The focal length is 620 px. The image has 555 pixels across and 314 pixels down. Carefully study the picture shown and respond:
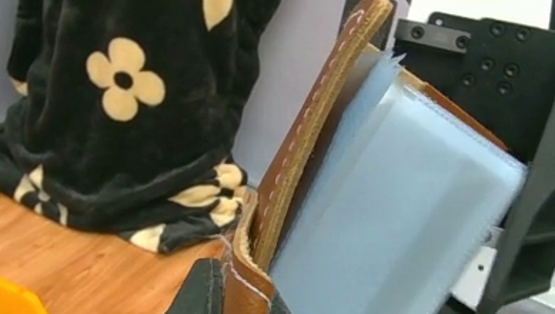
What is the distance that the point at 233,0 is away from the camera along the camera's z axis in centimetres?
80.8

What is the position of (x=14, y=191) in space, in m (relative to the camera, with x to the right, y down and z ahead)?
(-0.369, 0.049, 0.842)

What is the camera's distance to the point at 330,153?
16.4 cm

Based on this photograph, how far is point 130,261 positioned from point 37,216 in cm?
15.3

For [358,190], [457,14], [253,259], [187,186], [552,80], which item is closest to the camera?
[253,259]

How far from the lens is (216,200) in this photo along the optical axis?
0.883 metres

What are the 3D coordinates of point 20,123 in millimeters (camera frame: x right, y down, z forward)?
(-367, -48, 863)

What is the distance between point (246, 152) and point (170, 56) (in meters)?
0.287

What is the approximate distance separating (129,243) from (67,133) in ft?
0.559

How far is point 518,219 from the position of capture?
216 millimetres

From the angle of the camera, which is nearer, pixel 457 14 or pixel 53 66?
pixel 457 14

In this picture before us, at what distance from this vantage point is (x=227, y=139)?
899 mm

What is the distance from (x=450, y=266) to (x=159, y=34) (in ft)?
2.146

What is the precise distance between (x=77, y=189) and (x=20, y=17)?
0.267m

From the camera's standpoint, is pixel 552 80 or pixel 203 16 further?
pixel 203 16

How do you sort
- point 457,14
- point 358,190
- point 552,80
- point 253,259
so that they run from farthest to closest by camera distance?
point 457,14 → point 552,80 → point 358,190 → point 253,259

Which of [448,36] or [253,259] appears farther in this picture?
[448,36]

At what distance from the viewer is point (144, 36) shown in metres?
0.776

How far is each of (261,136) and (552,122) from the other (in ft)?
2.560

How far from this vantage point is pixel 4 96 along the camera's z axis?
1.006m

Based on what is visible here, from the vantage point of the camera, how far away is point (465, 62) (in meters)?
0.266

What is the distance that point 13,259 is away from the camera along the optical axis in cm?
74.8

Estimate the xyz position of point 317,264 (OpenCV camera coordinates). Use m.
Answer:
(0.011, 0.030, 0.172)
